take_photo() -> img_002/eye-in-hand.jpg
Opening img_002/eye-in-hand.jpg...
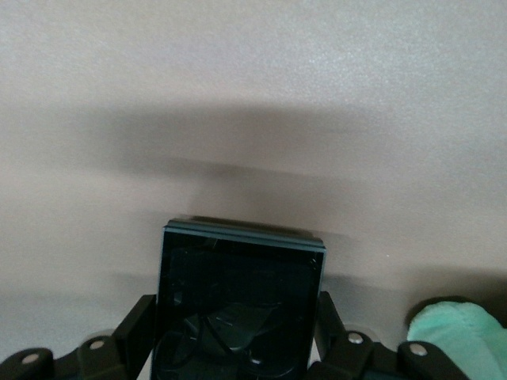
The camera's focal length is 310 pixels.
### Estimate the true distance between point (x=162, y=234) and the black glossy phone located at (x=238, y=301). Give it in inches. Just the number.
1.7

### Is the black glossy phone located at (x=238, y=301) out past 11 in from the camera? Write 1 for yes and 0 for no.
0

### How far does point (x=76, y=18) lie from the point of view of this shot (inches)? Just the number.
5.0

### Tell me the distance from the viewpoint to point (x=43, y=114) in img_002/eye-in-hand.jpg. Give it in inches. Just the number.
5.5

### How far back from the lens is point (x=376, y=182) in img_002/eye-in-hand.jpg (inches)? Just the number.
5.2

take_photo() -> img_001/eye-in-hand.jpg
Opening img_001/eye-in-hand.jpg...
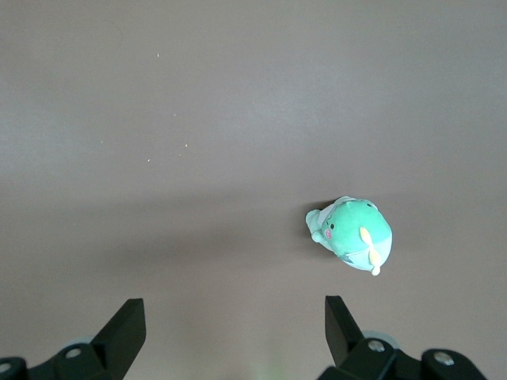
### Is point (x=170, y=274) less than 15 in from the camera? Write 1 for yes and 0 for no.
0

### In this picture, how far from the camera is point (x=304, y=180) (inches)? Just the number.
24.4

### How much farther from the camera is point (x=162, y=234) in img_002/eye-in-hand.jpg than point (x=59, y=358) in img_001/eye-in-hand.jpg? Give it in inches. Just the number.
1.1

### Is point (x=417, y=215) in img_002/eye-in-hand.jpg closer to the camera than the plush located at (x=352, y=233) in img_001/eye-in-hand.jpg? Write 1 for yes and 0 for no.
1

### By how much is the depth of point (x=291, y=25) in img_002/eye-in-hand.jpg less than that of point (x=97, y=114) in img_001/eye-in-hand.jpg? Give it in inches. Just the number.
18.7

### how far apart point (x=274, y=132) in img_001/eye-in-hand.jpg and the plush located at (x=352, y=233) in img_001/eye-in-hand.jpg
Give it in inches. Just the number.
10.1

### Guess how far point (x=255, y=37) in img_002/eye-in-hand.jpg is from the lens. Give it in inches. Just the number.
4.8

